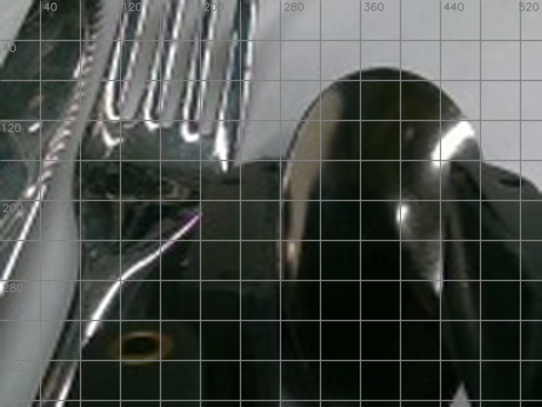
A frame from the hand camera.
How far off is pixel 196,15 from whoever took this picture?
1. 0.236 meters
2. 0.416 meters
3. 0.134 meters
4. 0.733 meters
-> 3
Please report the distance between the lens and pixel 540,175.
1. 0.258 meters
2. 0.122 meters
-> 2
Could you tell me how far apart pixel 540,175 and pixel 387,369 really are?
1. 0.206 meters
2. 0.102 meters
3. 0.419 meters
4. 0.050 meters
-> 4
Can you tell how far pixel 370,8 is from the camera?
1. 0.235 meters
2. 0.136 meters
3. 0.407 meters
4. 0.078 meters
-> 2
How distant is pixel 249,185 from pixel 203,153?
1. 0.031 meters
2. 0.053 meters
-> 1
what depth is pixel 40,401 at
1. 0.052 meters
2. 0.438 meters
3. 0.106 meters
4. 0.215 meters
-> 3
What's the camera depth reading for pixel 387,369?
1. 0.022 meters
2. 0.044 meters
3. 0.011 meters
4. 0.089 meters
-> 4
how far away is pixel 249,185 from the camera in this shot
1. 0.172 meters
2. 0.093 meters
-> 2
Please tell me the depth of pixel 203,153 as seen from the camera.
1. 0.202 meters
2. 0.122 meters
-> 2
